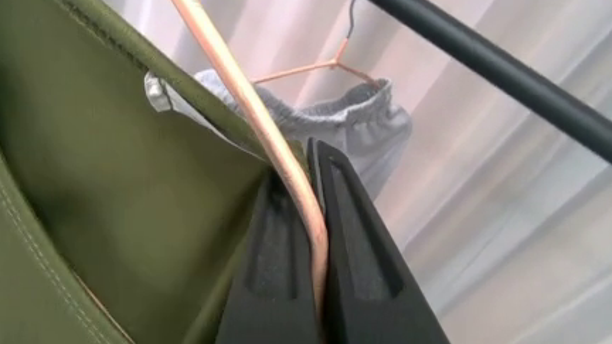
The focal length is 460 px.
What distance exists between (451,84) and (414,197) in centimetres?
31.1

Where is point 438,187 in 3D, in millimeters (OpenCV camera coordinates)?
(330, 37, 1187)

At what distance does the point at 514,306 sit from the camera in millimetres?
1226

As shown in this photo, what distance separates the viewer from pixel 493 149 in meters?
1.084

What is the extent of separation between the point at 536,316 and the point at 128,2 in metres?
1.498

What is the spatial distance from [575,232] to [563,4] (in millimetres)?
504

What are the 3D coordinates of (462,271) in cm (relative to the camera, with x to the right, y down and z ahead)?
(40.2, 25.6, 122.4)

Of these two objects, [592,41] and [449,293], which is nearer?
[592,41]

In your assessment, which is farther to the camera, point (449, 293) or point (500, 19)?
point (449, 293)

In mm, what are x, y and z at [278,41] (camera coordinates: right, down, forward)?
(-79, -361, 1250)

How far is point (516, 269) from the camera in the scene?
1179 millimetres

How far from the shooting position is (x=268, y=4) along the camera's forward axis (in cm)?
122.4

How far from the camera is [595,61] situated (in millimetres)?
930

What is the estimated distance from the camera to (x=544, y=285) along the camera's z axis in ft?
3.828

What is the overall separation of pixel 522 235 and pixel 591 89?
1.208 ft

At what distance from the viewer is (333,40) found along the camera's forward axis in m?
1.180

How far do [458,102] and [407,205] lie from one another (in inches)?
12.15

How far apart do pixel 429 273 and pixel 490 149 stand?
38.7 centimetres

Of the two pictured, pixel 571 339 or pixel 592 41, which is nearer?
pixel 592 41

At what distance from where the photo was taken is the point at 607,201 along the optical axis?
1033 millimetres

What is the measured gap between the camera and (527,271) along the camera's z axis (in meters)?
1.171
